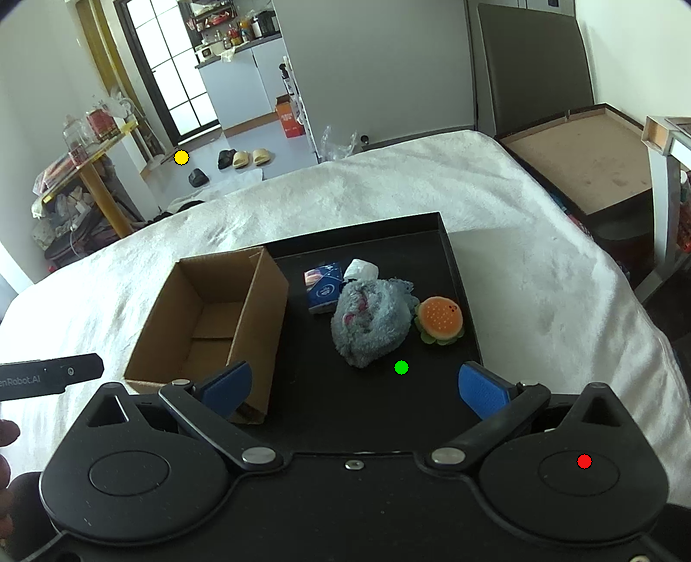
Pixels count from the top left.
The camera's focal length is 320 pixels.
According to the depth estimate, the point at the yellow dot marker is 228 cm from the camera.
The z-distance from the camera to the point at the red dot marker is 5 cm.
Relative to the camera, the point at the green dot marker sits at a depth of 31 cm.
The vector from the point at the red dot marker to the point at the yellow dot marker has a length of 292 cm.
